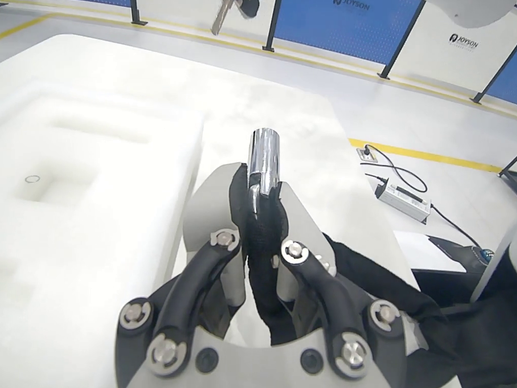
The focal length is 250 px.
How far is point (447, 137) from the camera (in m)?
2.074
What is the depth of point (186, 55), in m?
2.159
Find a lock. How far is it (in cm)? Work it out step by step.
Position in the image: (266, 154)
Endpoints: (248, 162), (279, 161)
Size in the image = sqrt((279 - 248)^2 + (162 - 161)^2) = 31 px
True size ≈ 1.7 cm
Distance = focal length * true size / size in the image = 250 * 1.7 / 31 = 13.7 cm
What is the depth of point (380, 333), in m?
0.067
